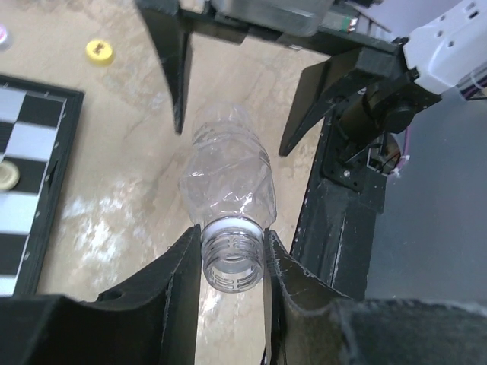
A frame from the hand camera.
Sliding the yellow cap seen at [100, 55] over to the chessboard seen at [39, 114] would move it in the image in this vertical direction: down.
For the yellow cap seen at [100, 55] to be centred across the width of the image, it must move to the right.
